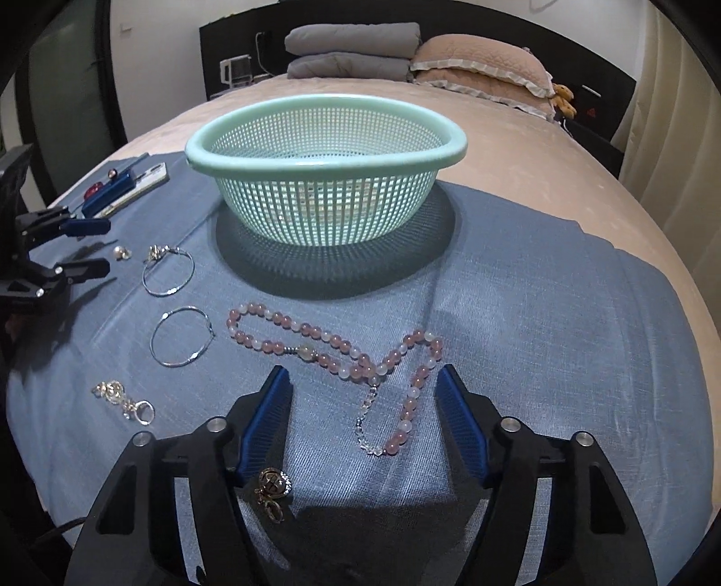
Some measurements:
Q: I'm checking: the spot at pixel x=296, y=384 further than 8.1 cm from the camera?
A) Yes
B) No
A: A
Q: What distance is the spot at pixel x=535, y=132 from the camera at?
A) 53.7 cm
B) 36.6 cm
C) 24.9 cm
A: A
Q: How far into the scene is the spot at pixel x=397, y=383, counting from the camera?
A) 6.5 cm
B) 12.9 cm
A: B
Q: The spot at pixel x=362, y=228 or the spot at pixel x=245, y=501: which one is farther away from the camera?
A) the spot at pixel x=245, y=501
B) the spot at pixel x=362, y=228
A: B
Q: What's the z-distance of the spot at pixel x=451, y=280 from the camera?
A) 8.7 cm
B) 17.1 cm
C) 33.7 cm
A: B
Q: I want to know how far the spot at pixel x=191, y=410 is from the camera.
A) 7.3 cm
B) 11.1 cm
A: B
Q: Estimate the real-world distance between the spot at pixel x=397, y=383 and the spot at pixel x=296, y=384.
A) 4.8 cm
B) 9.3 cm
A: A
